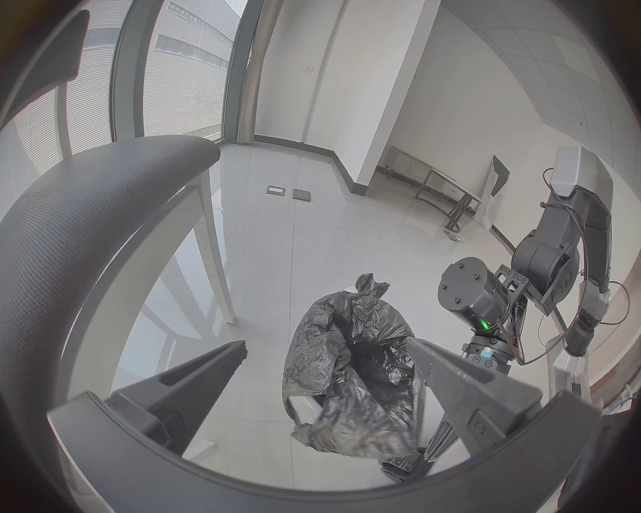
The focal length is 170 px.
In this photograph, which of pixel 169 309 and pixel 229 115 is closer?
pixel 169 309

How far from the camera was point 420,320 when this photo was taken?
663 millimetres

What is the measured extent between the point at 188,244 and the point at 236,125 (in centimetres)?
178.4

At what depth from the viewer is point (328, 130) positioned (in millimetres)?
1938

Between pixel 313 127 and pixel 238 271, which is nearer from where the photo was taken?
pixel 238 271

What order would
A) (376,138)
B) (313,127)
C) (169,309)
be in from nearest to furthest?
(169,309)
(376,138)
(313,127)

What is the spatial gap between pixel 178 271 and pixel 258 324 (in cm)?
35.4

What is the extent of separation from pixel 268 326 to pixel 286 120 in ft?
7.75

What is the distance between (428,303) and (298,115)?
2.39 metres

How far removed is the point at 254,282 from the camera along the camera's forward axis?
0.58m

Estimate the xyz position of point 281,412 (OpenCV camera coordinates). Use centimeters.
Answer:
(-9.2, 37.4, 32.8)

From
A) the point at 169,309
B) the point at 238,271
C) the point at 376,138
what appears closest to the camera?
the point at 169,309

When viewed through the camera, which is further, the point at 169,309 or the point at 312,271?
the point at 312,271

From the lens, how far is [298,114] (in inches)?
70.02

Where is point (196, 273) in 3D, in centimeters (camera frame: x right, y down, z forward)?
(-43.4, 5.7, 52.9)

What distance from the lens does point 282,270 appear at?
0.66 meters

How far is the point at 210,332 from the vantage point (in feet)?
1.36

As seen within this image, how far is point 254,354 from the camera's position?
414 millimetres

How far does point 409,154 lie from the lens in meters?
2.10

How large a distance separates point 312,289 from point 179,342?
46.3 cm

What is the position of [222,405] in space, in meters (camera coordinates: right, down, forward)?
(-0.231, 0.350, 0.298)

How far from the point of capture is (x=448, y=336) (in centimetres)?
63.1

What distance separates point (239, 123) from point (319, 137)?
1008 millimetres
